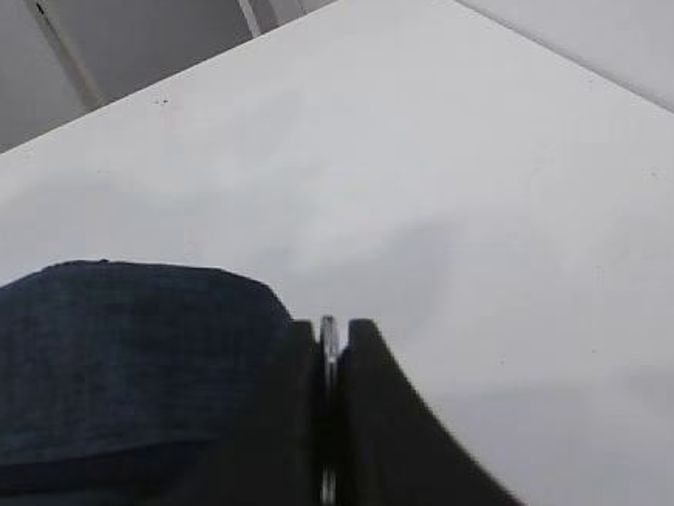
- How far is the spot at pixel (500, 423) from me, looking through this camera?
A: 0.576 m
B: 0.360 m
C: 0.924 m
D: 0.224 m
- B
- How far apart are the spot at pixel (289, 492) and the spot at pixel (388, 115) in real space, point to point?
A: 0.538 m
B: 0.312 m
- A
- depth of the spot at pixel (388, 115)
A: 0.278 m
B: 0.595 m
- B
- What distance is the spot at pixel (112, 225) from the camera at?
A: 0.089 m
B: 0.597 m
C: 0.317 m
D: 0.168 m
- B
